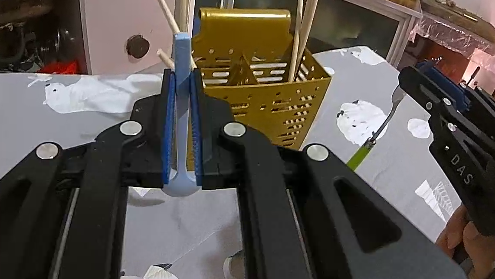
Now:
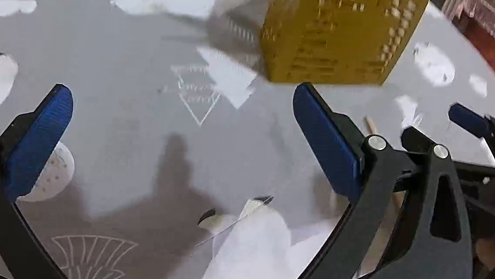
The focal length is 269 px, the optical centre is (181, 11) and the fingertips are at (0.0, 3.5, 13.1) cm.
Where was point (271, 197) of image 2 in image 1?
[170, 264]
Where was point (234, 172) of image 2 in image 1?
[139, 245]
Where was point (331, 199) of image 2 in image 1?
[225, 265]
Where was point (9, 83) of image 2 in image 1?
out of view
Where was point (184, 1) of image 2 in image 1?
[104, 97]
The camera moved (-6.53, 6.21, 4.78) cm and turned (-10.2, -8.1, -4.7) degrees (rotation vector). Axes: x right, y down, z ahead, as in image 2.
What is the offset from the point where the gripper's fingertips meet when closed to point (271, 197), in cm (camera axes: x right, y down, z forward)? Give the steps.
In image 1: (170, 264)
Lens distortion: too large to triangulate
Depth ≈ 14.9 cm
Right of the camera ≈ 6.4 cm
Down from the camera ≈ 13.1 cm
From the fingertips = (right, down, depth) − fingertips = (6.4, 13.1, 14.9) − (0.0, 3.5, 13.1) = (6.4, 9.6, 1.8) cm
Would closing now pinch that exact spot? no
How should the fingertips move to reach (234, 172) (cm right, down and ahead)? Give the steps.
In image 1: (139, 245)
Lens distortion: too large to triangulate
Depth ≈ 16.7 cm
Right of the camera ≈ 3.8 cm
Down from the camera ≈ 11.7 cm
From the fingertips = (right, down, depth) − fingertips = (3.8, 11.7, 16.7) − (0.0, 3.5, 13.1) = (3.8, 8.2, 3.6) cm
Would closing now pinch that exact spot? no
